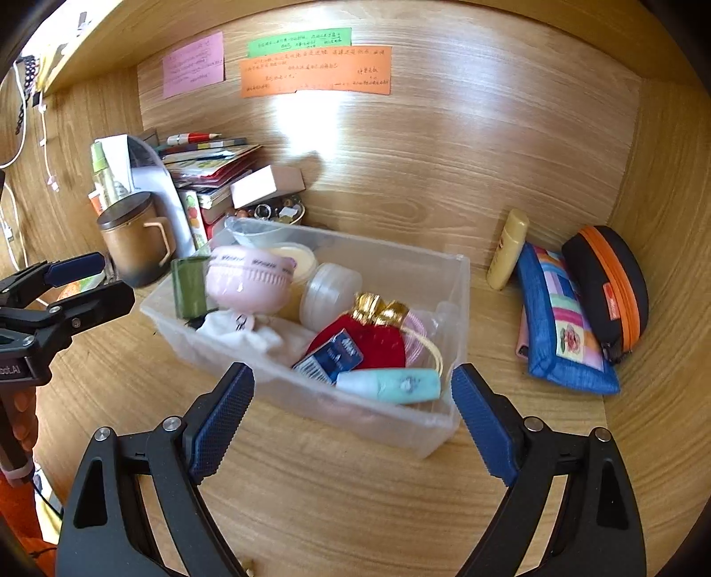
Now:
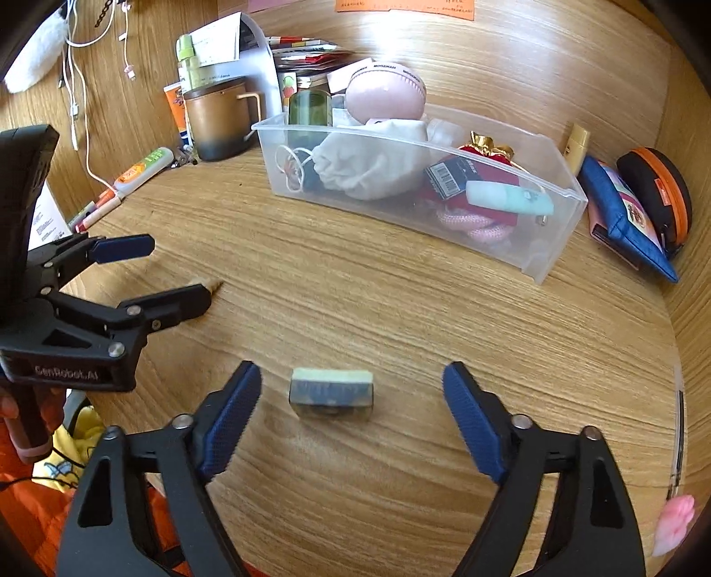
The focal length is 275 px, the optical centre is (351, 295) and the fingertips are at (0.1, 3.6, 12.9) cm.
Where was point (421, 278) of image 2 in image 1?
[295, 469]
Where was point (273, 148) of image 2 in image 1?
[163, 327]
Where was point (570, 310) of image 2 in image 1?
[454, 479]
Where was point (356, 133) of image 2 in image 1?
[216, 347]
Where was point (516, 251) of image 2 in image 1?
[392, 438]
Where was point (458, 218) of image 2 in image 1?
[332, 407]
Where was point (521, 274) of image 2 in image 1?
[400, 452]
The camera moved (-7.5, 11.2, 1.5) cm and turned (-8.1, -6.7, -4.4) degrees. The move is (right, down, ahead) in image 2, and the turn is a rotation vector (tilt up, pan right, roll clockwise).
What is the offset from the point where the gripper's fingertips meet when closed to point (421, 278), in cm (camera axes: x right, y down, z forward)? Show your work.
Same point in image 1: (295, 469)
Lens distortion: too large to triangulate
Estimated depth ~ 17.7 cm
Right of the camera = (x - centre x) * depth / focal length = (421 - 351) * 17.7 / 275 = 4.5 cm
Down from the camera = (y - centre y) * depth / focal length = (278 - 295) * 17.7 / 275 = -1.1 cm
From the fingertips = (right, down, depth) - fingertips = (4.5, -1.1, 17.7) - (0.1, 3.6, 12.9) = (4.4, -4.7, 4.8) cm
If I closed now, would that point be between the fingertips? no
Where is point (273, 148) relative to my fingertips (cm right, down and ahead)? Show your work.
Same point in image 1: (163, 327)
Lens distortion: too large to triangulate
Estimated depth ~ 20.3 cm
Right of the camera ~ -6.6 cm
Down from the camera ~ -12.4 cm
From the fingertips = (right, down, depth) - fingertips = (-6.6, -12.4, 20.3) - (0.1, 3.6, 12.9) = (-6.7, -16.0, 7.4) cm
If I closed now, would that point be between the fingertips? no
